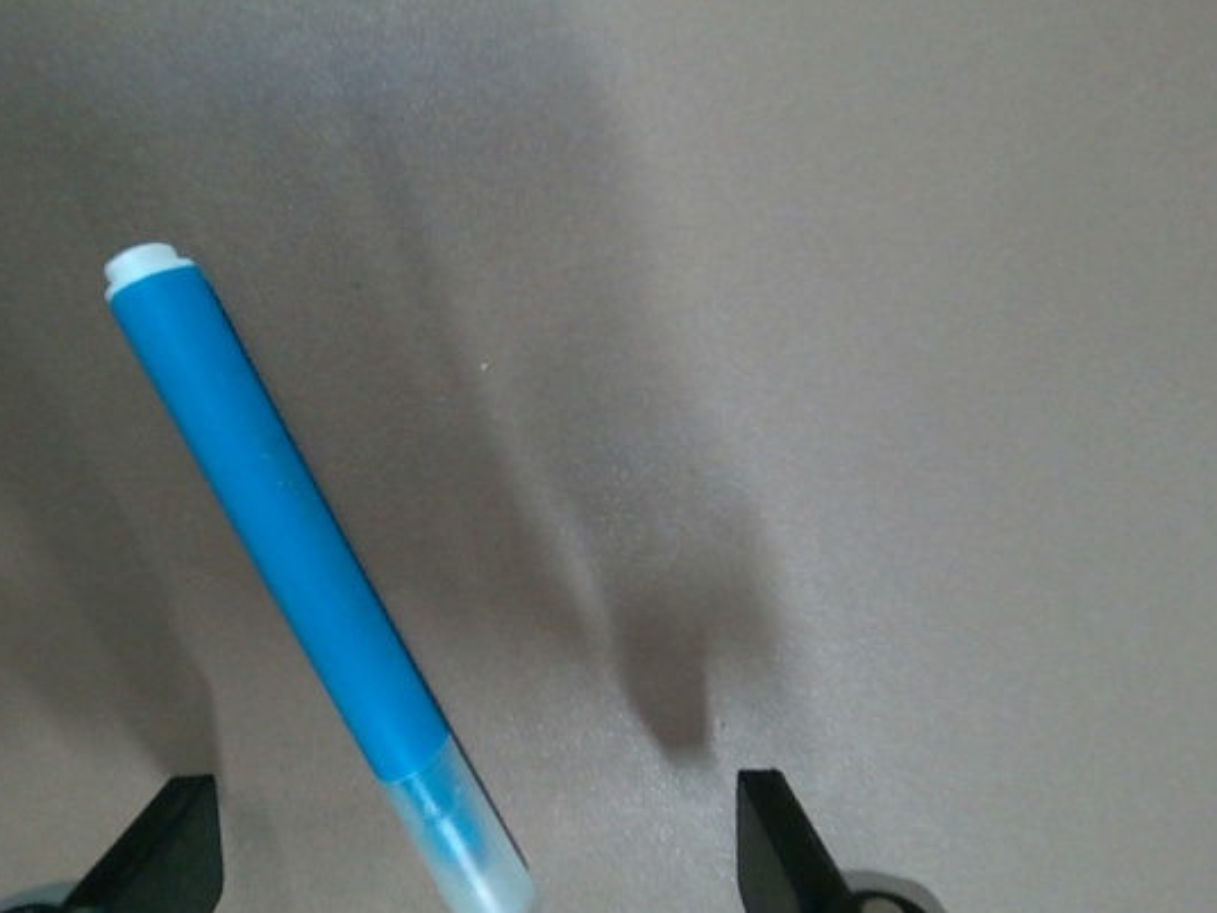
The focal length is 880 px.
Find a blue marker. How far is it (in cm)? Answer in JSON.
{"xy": [175, 325], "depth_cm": 14.0}
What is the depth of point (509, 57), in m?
0.147
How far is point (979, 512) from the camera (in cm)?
16.1
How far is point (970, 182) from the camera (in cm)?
15.4
